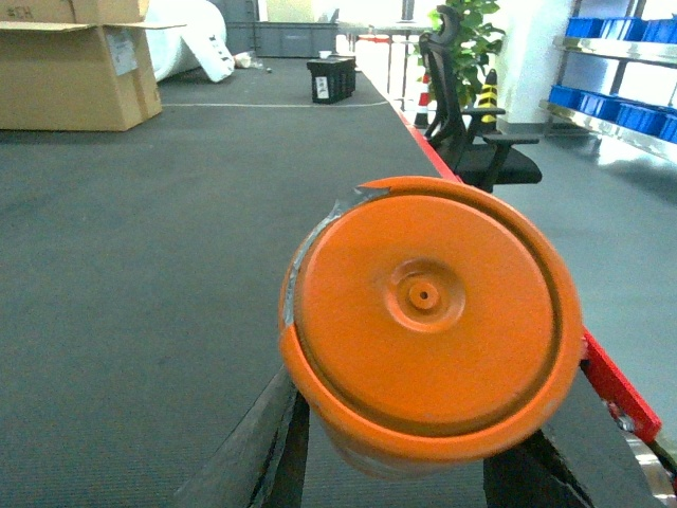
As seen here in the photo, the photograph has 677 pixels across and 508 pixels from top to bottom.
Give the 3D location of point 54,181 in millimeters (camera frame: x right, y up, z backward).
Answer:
(-555, 157, -808)

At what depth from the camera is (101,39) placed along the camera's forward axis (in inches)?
39.39

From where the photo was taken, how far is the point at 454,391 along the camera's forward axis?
2.44 inches

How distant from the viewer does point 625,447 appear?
343mm

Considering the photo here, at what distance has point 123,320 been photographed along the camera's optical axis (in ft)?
1.477

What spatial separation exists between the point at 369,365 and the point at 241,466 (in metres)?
0.024

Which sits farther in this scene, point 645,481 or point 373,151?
point 373,151

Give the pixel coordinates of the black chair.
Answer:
(471, 127)

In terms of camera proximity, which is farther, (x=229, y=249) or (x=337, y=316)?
(x=229, y=249)

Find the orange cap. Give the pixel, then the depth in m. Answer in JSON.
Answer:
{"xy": [428, 318], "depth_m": 0.065}

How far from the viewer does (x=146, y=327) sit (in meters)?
0.440

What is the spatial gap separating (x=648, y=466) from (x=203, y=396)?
36.8 centimetres

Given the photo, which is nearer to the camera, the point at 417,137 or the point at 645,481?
the point at 645,481

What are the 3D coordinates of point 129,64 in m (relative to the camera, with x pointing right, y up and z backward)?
(-0.571, 0.530, -1.120)

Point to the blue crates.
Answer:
[623, 112]

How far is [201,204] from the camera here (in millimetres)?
723

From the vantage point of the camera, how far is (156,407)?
35.6 centimetres

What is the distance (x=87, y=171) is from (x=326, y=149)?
50.7 cm

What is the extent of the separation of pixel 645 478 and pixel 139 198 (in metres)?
0.776

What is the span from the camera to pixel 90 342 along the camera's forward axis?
0.421m
